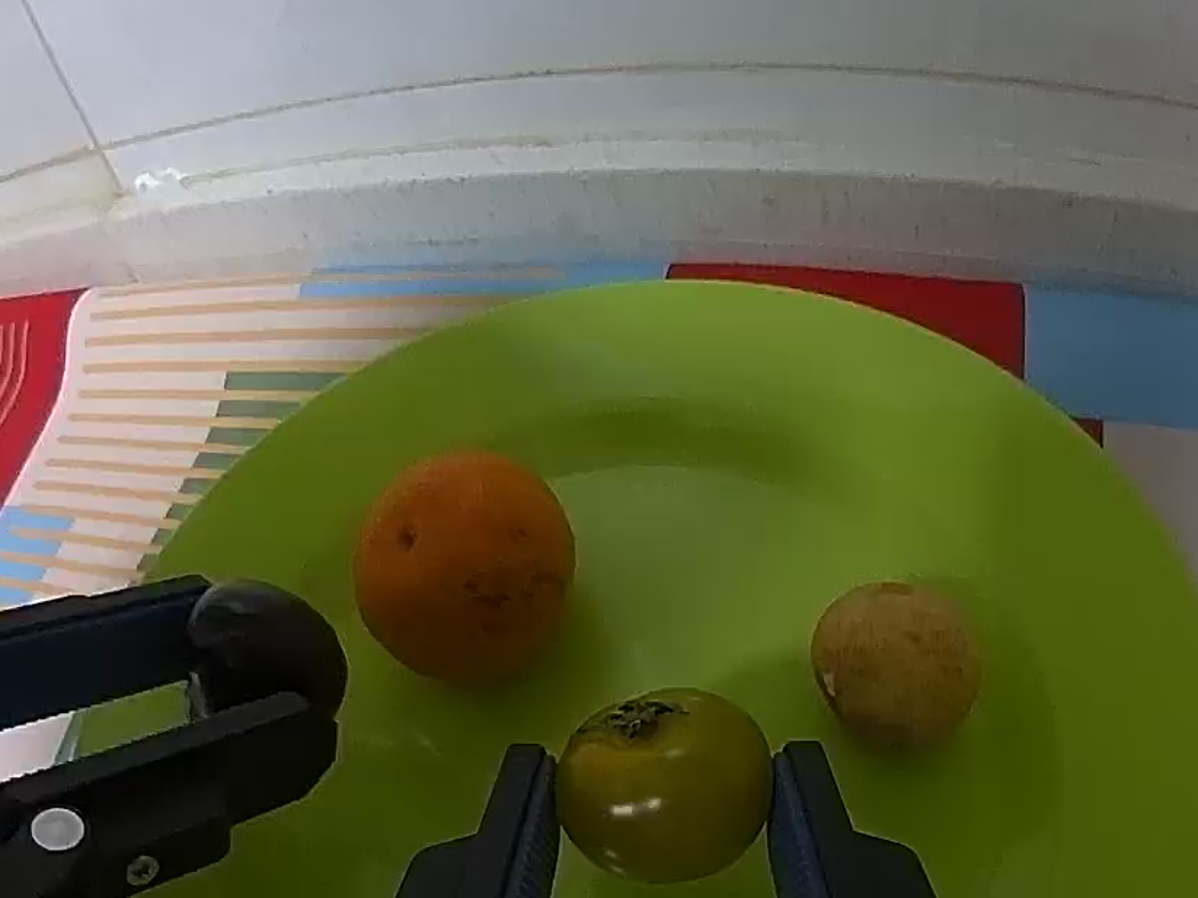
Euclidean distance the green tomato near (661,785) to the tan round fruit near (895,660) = 5 centimeters
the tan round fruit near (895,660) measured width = 3 centimeters
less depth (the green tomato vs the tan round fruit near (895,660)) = the green tomato
